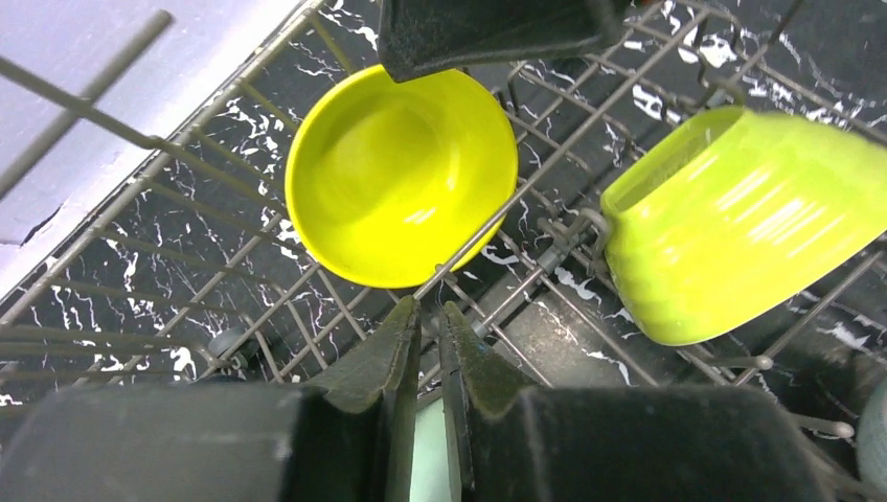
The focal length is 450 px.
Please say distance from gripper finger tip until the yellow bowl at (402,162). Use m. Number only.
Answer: 0.110
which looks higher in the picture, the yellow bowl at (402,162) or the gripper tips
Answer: the yellow bowl at (402,162)
